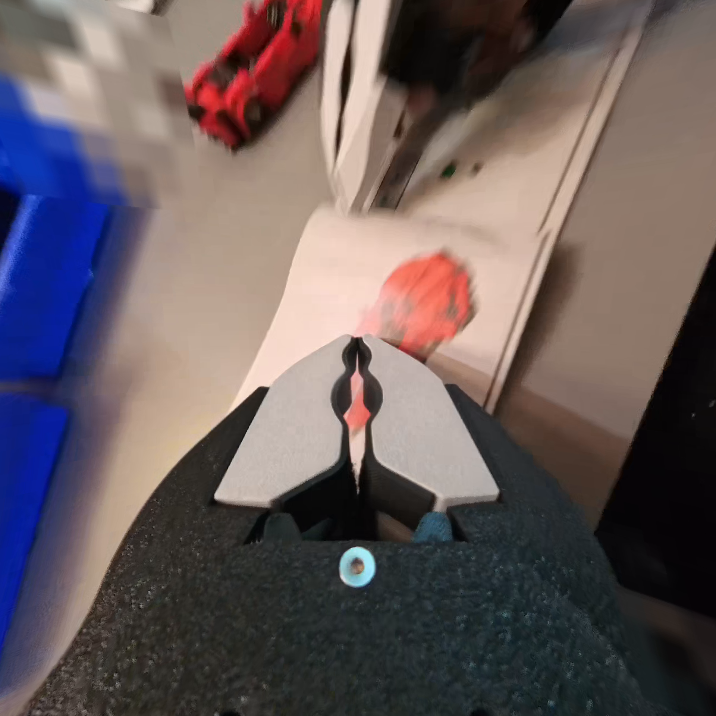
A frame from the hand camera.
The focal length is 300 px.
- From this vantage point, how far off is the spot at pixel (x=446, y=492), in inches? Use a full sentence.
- The spot at pixel (x=446, y=492) has a depth from the camera of 2.6 inches.
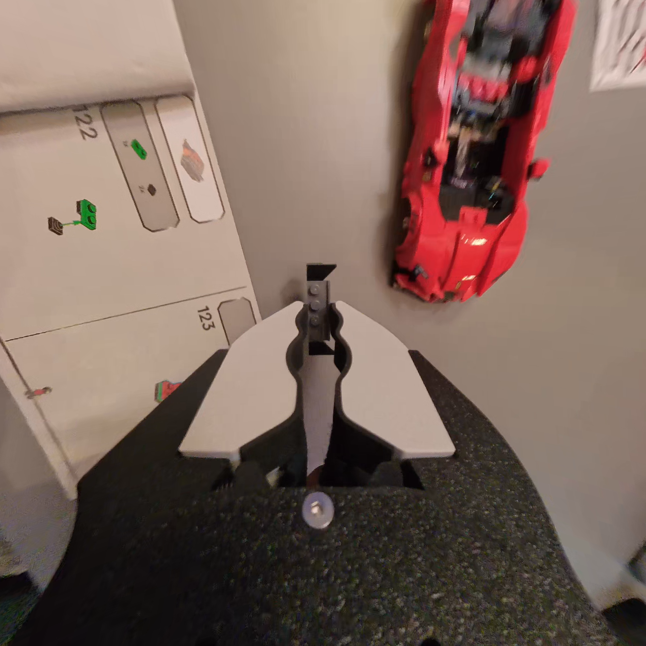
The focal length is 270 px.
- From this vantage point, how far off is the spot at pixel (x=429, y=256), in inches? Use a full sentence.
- The spot at pixel (x=429, y=256) has a depth from the camera of 5.6 inches.
